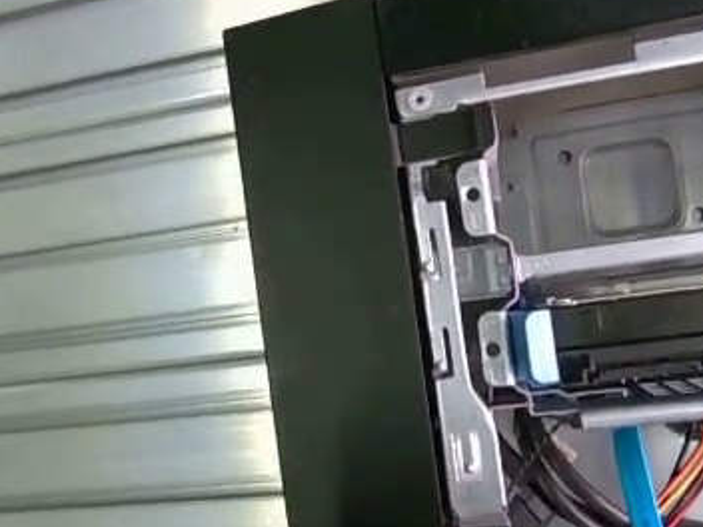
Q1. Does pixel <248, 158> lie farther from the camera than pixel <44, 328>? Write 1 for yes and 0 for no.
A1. 0

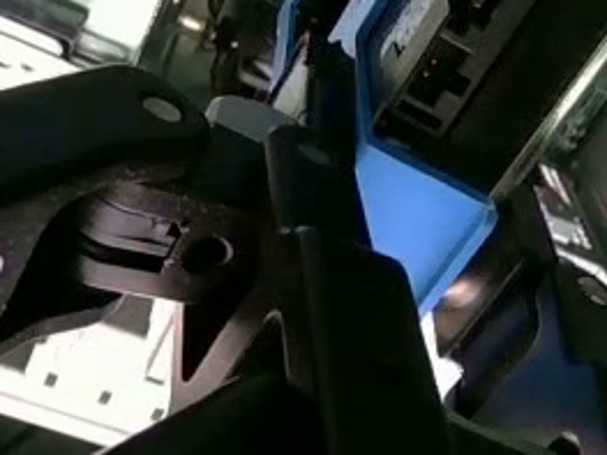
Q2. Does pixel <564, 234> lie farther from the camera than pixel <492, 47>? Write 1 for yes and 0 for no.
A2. 1

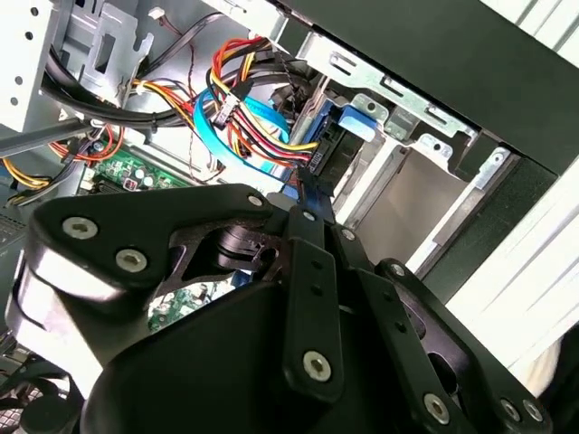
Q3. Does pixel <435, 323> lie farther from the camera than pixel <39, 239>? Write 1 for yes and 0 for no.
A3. 1

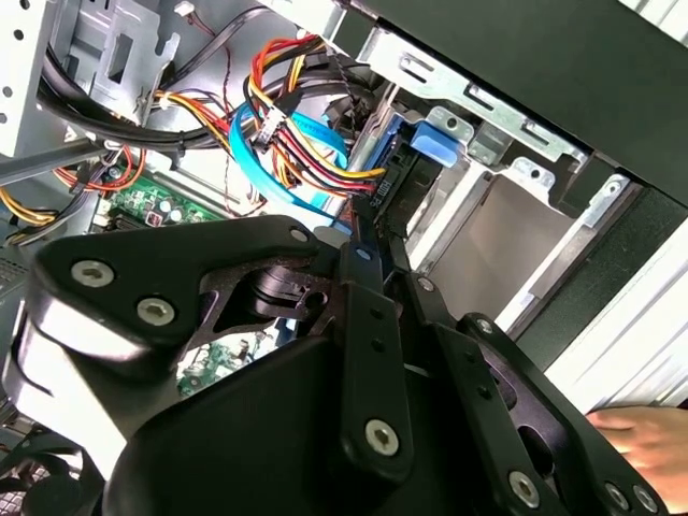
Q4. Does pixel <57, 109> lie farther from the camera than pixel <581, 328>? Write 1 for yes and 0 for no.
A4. 1

